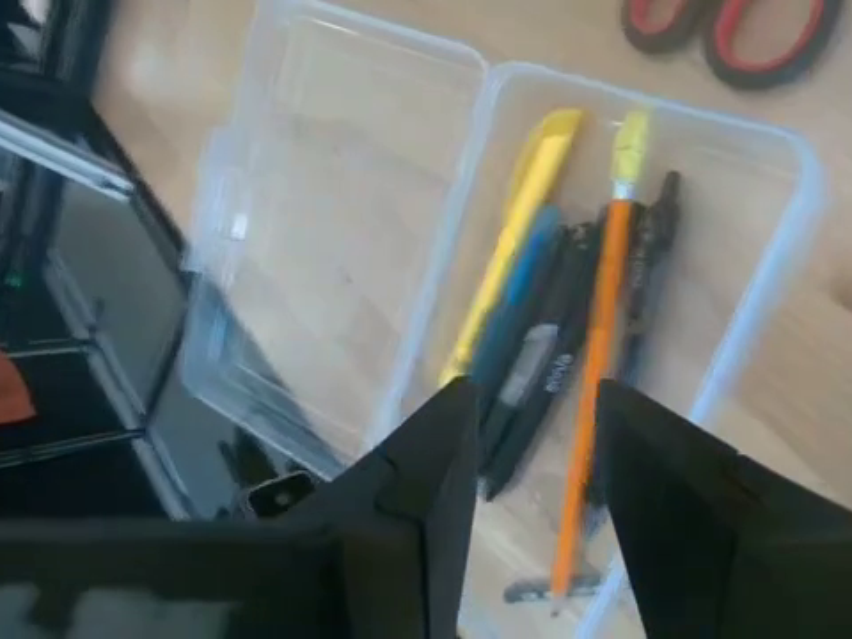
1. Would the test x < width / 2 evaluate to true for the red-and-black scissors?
no
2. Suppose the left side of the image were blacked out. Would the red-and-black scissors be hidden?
no
